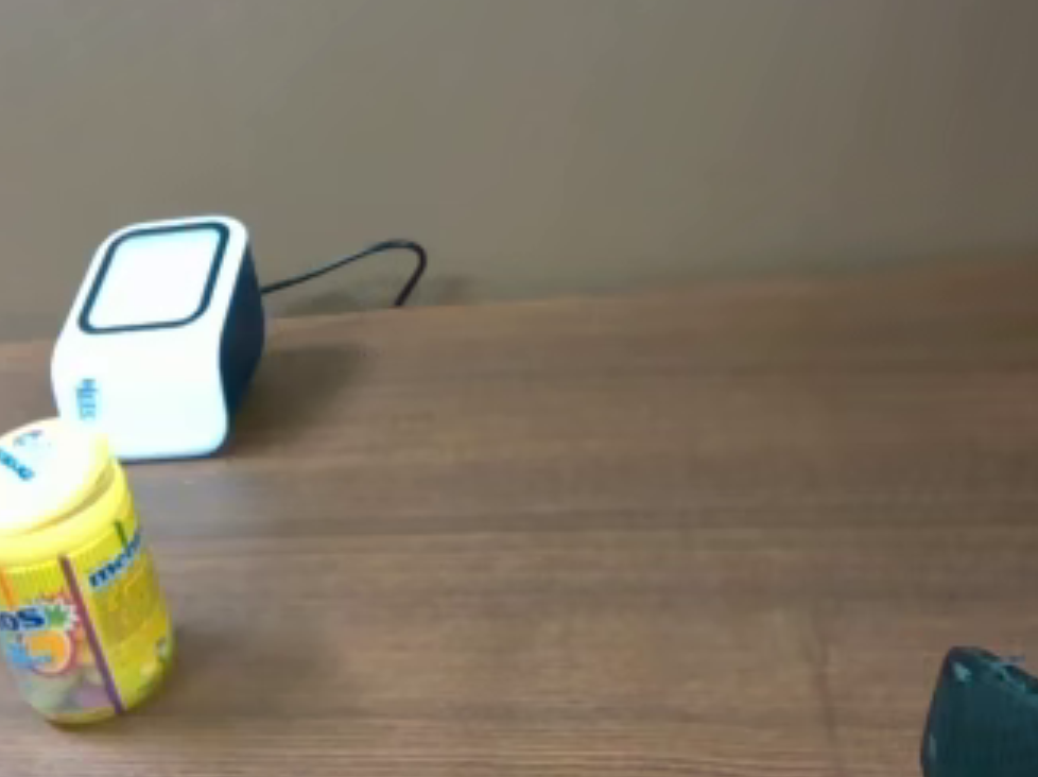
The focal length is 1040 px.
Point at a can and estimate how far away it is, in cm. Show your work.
Location: (46, 527)
Edge pixels: (8, 433), (123, 709)
Span in the image = √((123 − 8)² + (709 − 433)²) = 299 px
True span ≈ 10.3 cm
Depth = focal length × true span ÷ span in the image = 1040 × 10.3 ÷ 299 = 35.8 cm
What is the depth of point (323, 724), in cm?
34.5
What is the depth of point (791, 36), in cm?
56.1
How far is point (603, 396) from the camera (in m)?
0.514
